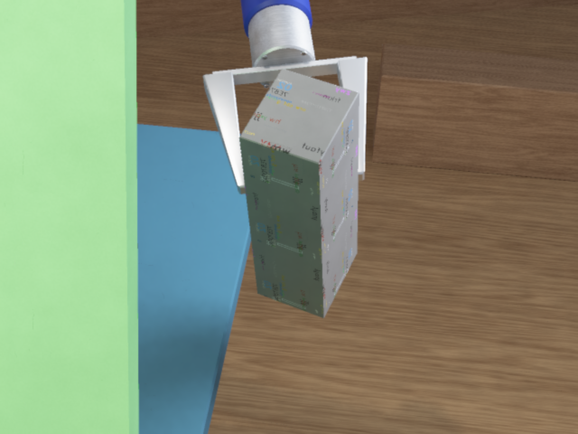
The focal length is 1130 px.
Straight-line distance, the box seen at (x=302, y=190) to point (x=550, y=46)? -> ~3.29m
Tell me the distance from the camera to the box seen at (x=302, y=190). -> 0.83m from the camera.
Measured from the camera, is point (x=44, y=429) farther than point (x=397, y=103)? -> no
